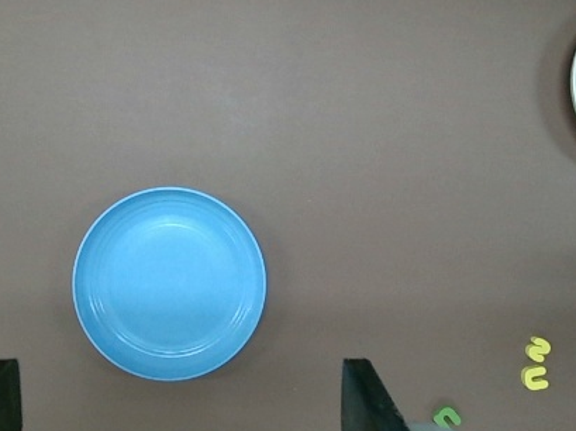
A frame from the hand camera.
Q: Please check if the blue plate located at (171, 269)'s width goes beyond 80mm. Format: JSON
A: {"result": true}
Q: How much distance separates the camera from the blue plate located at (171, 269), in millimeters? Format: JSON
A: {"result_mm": 575}
